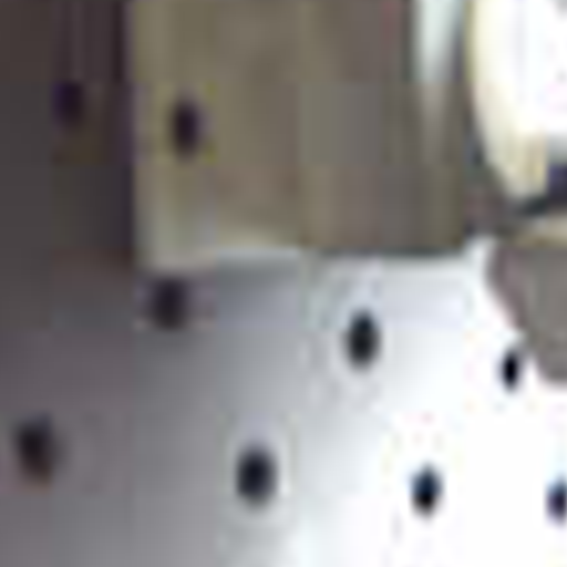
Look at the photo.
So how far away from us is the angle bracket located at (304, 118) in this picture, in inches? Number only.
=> 6.2
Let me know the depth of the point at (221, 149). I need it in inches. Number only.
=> 5.9
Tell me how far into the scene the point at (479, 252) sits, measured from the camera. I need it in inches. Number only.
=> 7.2
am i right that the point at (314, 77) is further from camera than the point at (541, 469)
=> no
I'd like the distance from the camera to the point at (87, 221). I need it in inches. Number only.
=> 5.6
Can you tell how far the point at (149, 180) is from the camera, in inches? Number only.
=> 5.6
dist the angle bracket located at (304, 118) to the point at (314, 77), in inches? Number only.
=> 0.2
